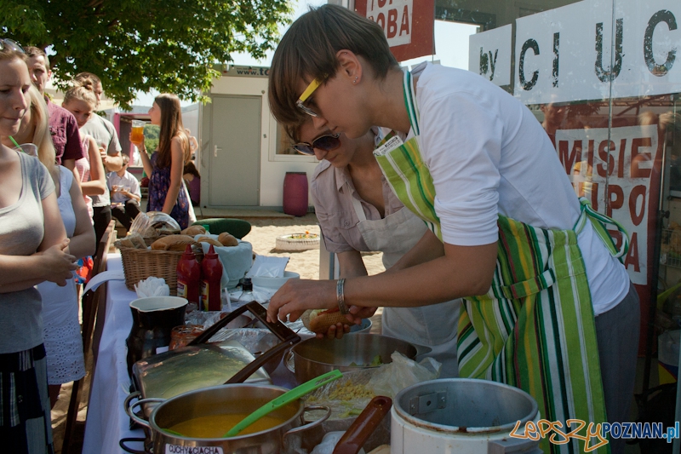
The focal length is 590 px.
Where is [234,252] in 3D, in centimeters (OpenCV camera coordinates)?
(-50, 12, 275)

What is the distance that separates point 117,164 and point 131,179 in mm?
2197

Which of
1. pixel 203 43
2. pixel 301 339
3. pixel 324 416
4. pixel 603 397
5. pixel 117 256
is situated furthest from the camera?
pixel 203 43

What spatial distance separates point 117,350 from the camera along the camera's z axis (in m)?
1.85

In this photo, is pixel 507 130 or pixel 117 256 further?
pixel 117 256

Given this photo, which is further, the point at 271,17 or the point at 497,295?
the point at 271,17

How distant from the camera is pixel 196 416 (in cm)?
106

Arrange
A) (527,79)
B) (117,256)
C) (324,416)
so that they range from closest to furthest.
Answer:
1. (324,416)
2. (527,79)
3. (117,256)

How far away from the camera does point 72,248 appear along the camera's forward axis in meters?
2.65

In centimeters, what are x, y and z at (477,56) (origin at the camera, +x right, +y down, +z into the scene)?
(62, -78, 268)

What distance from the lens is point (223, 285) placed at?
8.92ft

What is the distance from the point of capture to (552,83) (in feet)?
7.64

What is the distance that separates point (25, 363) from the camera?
2.04 meters

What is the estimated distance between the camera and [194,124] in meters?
15.0

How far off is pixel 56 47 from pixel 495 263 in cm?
1027

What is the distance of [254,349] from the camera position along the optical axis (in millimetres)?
1721

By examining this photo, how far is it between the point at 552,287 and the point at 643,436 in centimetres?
117

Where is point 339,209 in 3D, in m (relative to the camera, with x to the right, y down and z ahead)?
(0.00, -0.06, 2.16)

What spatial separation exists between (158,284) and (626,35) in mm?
1924

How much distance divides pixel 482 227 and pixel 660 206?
125cm

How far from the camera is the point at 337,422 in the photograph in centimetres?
112

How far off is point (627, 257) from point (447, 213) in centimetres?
136
